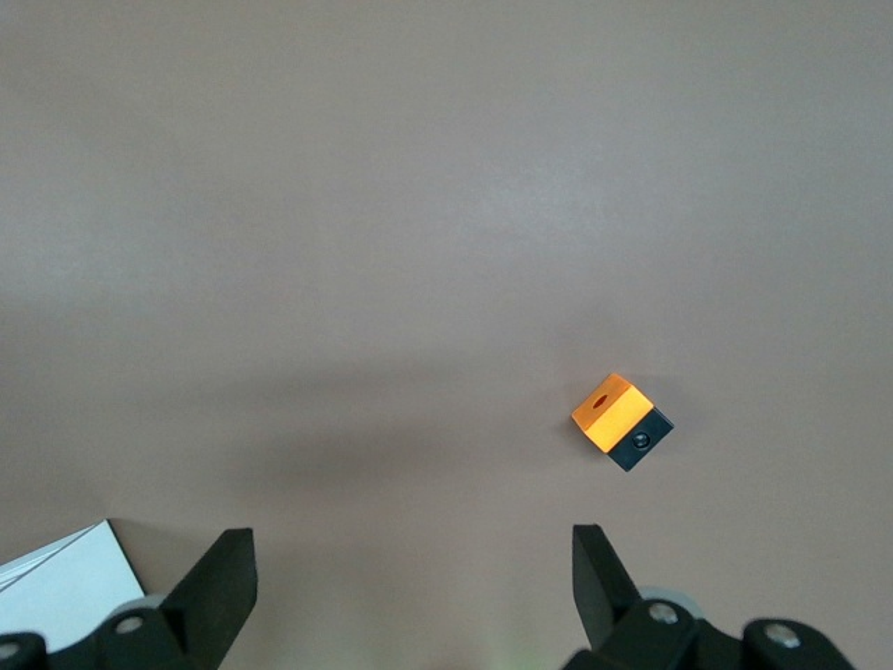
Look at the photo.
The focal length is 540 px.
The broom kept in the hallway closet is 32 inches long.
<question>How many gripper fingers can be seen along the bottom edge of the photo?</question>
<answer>Two fingers</answer>
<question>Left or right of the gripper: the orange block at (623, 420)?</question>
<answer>right</answer>
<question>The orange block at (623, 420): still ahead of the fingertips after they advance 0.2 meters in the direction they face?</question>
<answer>yes</answer>
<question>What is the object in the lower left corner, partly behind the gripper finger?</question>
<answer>It is a white, flat-sided object with a pointed corner, only partly in view.</answer>
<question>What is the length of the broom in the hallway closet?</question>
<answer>32 inches</answer>
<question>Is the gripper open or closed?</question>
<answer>The gripper is open.</answer>
